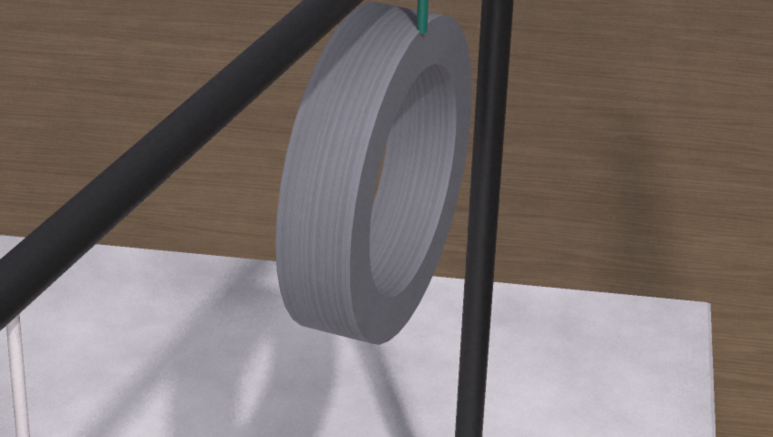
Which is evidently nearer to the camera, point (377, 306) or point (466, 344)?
point (377, 306)

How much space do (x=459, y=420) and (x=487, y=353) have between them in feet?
0.10

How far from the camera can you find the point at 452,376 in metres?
0.88

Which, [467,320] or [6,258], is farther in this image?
[467,320]

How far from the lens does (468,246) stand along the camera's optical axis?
67.3cm

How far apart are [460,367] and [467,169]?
2.13 m

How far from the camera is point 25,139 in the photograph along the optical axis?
9.386 ft

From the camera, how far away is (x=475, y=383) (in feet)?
2.30

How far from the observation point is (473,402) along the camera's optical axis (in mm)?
705

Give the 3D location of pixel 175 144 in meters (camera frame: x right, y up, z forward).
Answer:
(-0.047, 0.017, 0.412)

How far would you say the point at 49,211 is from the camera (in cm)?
267.8

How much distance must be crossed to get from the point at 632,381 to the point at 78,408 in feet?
0.86

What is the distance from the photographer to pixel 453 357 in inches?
35.34

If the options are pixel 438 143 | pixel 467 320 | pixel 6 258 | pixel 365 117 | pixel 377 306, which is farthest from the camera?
pixel 467 320

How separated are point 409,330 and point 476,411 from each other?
0.21m

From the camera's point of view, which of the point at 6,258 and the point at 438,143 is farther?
the point at 438,143

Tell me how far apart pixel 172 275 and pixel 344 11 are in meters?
0.49

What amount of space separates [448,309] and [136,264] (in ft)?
0.54

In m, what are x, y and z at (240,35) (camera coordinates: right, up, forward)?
(-0.253, 0.316, 3.205)

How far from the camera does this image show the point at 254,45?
0.45 m

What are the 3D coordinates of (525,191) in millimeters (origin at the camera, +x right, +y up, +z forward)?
(208, 40, 2770)

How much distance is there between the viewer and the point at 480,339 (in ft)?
2.27

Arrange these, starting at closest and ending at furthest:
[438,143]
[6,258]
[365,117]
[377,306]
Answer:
[6,258] < [365,117] < [377,306] < [438,143]
